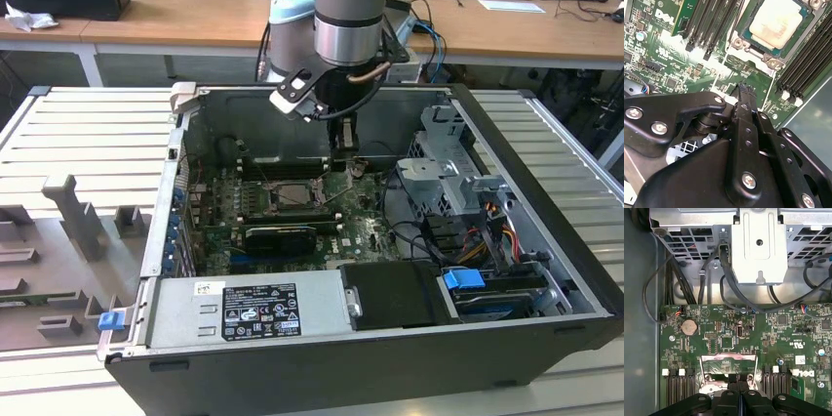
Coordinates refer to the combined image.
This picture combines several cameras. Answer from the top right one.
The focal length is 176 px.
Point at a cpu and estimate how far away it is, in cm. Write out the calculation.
Pixel: (775, 26)
Opposite edges: (758, 10), (793, 33)
Span in pixels = sqrt((793 - 758)**2 + (33 - 10)**2) = 42 px
Real span ~ 4.3 cm
Depth = focal length * real span / span in pixels = 176 * 4.3 / 42 = 18.0 cm
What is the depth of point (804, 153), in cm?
10.5
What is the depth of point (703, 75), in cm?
21.7
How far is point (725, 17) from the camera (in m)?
0.179
